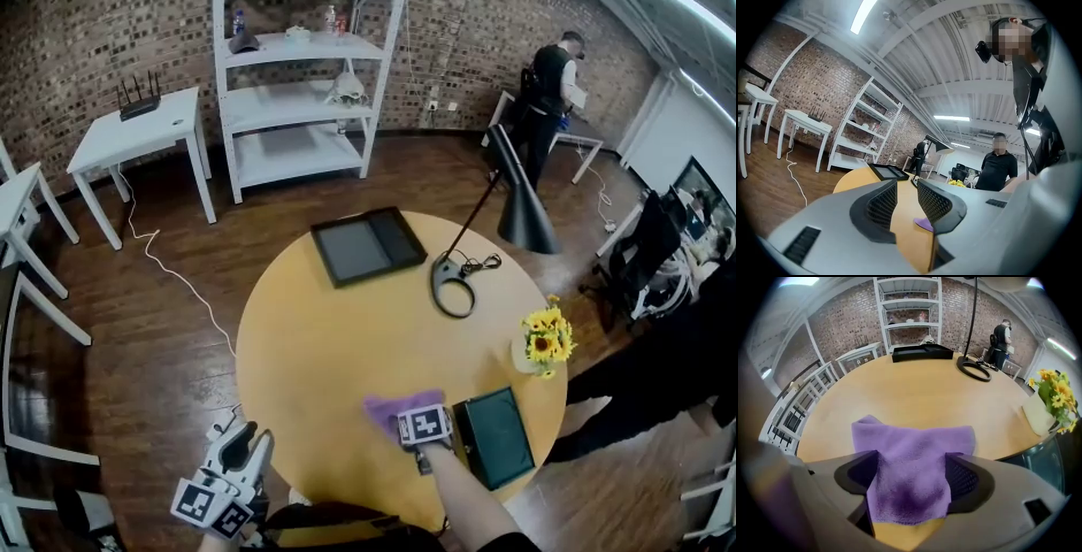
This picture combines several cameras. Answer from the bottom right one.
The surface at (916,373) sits 21 cm from the camera.
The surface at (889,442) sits 11 cm from the camera.
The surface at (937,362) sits 24 cm from the camera.
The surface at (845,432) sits 13 cm from the camera.
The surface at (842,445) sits 12 cm from the camera.
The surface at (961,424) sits 12 cm from the camera.
